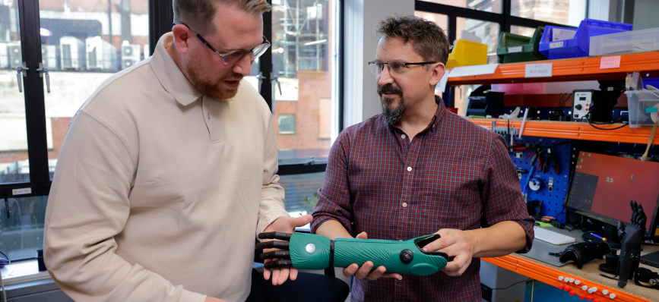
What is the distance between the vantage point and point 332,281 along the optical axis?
1788mm

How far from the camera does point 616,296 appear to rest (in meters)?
1.47

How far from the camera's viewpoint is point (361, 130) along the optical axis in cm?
139

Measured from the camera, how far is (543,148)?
2406 millimetres

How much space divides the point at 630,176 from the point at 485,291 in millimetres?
1117

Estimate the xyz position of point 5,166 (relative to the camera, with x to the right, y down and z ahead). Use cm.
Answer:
(-192, 9, 235)

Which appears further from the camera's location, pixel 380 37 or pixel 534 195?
pixel 534 195

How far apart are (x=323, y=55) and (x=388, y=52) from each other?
84.0 inches

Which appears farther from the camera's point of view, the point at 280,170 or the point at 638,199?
the point at 280,170

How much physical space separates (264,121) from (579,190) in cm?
187

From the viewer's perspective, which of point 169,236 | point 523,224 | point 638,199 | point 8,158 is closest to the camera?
point 169,236

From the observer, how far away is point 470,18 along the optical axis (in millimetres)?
3982

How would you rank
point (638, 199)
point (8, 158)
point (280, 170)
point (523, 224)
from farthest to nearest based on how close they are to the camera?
1. point (280, 170)
2. point (8, 158)
3. point (638, 199)
4. point (523, 224)

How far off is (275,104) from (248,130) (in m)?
2.13

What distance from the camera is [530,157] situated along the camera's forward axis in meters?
2.49

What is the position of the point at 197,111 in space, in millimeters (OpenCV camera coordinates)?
(-326, -97, 978)

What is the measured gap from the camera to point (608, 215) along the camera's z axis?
1.99 metres

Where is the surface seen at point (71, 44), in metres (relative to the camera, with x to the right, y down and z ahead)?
(-1.59, -0.66, 2.44)

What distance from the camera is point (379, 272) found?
3.26 feet

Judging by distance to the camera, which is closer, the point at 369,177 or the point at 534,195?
the point at 369,177

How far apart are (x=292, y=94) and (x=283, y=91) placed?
0.26 ft

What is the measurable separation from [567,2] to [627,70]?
4.03m

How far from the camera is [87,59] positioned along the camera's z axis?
249cm
